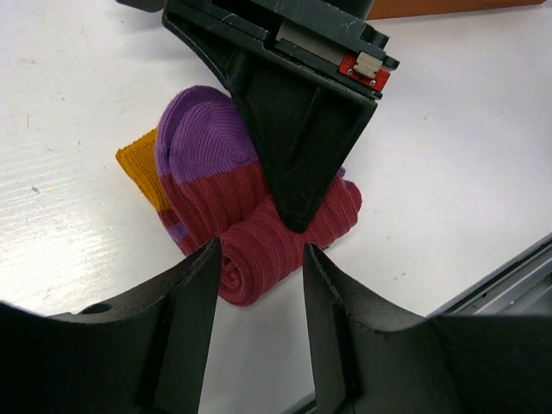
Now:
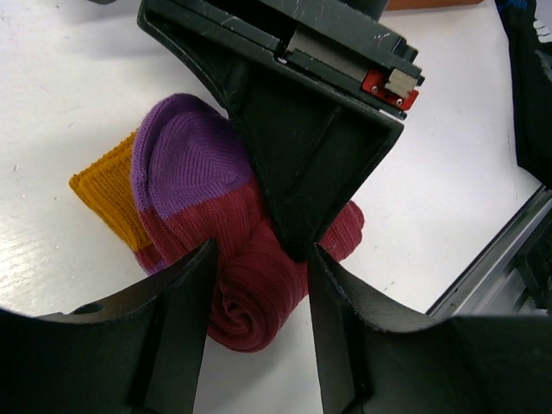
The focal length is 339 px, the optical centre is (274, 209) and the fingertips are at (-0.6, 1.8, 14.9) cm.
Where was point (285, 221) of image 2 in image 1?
[283, 193]
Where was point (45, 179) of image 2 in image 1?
[99, 152]
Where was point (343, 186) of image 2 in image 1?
[332, 162]
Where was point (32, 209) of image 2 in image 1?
[88, 175]
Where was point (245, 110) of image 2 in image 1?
[248, 94]
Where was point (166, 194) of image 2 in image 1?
[183, 166]
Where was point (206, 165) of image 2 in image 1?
[222, 146]
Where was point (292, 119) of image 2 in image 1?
[285, 103]
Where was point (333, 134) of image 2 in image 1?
[319, 114]
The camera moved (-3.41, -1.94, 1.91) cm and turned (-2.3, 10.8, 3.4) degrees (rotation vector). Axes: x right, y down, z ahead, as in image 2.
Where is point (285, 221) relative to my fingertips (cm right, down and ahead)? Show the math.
Match in image 1: (283, 193)
Lens distortion: small
Without the rotation = (283, 193) rotated by (2.3, -10.8, -3.4) degrees = (217, 180)
Parallax in x = 217 - 285 = -68 px
Pixels from centre = 217 - 274 = -57 px
Depth = (focal length * move right - pixels from centre * move ahead) / parallax = (339 * (-3.41) - (-57) * 1.91) / (-68) = (-1155.99 - (-108.87)) / (-68) = -1047.12 / (-68) = 15.4 cm
Right of the camera = (x - centre x) * depth / focal length = (285 - 274) * 15.4 / 339 = 0.5 cm
Down from the camera = (y - centre y) * depth / focal length = (221 - 209) * 15.4 / 339 = 0.5 cm
From the fingertips = (right, down, depth) - fingertips = (0.5, 0.5, 15.4) - (-0.6, 1.8, 14.9) = (1.1, -1.3, 0.5) cm
Between the fingers? maybe
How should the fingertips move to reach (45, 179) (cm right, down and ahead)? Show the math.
Match in image 1: (99, 152)
Lens distortion: small
Without the rotation = (99, 152) rotated by (2.3, -10.8, -3.4) degrees = (2, 143)
Parallax in x = 2 - 45 = -43 px
Pixels from centre = 2 - 274 = -272 px
Depth = (focal length * move right - pixels from centre * move ahead) / parallax = (339 * (-3.41) - (-272) * 1.91) / (-43) = (-1155.99 - (-519.52)) / (-43) = -636.47 / (-43) = 14.8 cm
Right of the camera = (x - centre x) * depth / focal length = (45 - 274) * 14.8 / 339 = -10.0 cm
Down from the camera = (y - centre y) * depth / focal length = (179 - 209) * 14.8 / 339 = -1.3 cm
From the fingertips = (right, down, depth) - fingertips = (-10.0, -1.3, 14.8) - (-0.6, 1.8, 14.9) = (-9.4, -3.1, -0.1) cm
Between the fingers? no
